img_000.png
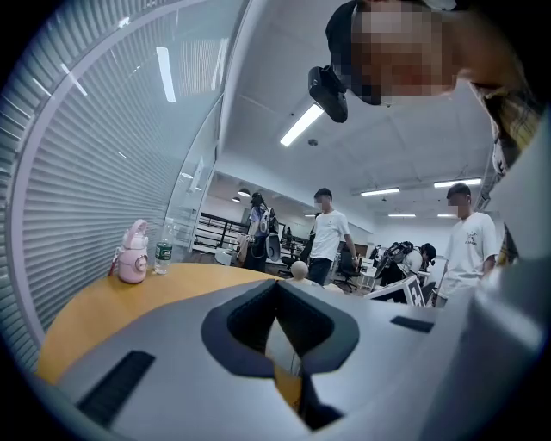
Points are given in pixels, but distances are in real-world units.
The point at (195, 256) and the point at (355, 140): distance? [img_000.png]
about 4.81 m
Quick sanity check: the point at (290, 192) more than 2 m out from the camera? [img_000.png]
yes
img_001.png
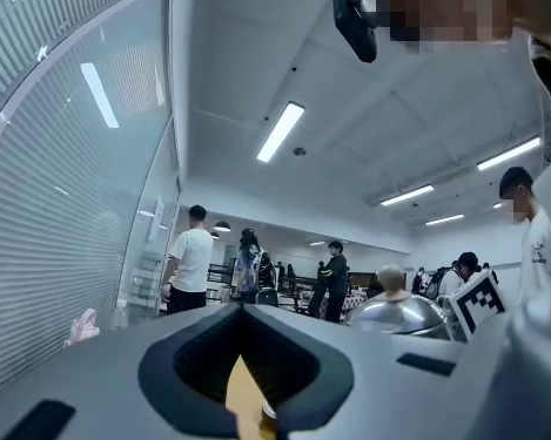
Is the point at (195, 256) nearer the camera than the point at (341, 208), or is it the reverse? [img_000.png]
the point at (195, 256)
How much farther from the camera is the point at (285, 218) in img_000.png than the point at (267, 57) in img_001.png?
3.44 m
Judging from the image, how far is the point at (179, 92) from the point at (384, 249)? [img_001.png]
about 6.44 m
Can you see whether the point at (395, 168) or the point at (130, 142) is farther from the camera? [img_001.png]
the point at (395, 168)
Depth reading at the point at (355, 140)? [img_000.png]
about 2.73 m
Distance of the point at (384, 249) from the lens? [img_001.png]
about 5.46 m
